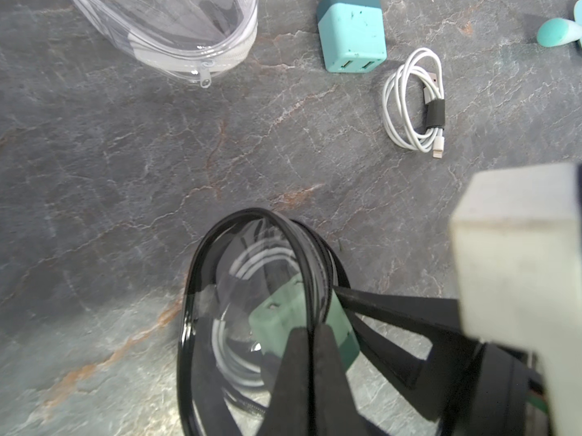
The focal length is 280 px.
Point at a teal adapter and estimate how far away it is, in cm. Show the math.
Pixel: (350, 23)
Edges: (318, 27), (382, 20)
Size in the image = sqrt((382 - 318)^2 + (27 - 20)^2) = 64 px
True size ≈ 4.4 cm
Depth = focal length * true size / size in the image = 280 * 4.4 / 64 = 19.2 cm
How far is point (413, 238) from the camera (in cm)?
22.1
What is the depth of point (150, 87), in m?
0.155
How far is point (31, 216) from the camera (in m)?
0.130
